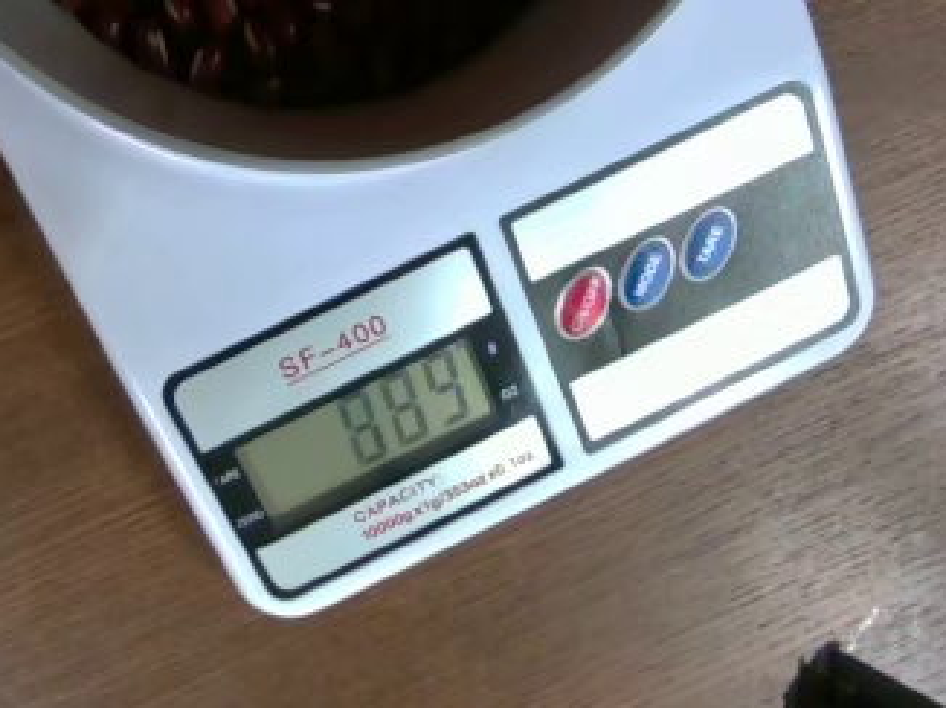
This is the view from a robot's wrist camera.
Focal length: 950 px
**Question:** Straight-line distance, gripper fingertips to the scale at (x=413, y=340)?
**Answer:** 0.102 m

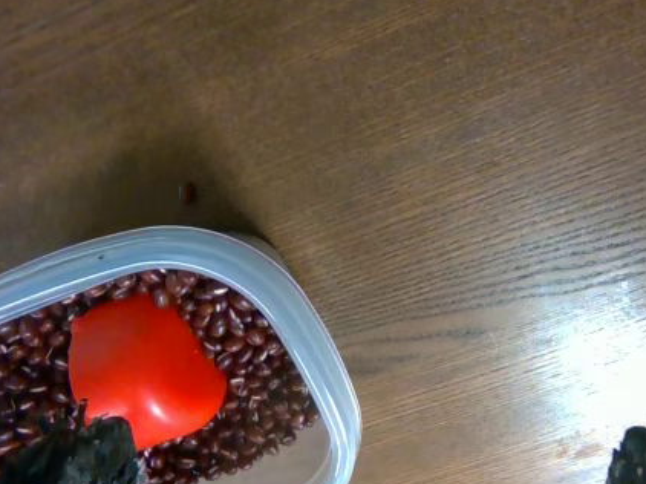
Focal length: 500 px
**Question:** Straight-line distance, gripper fingertips to the orange-red scoop at (x=146, y=380)?
**Answer:** 0.109 m

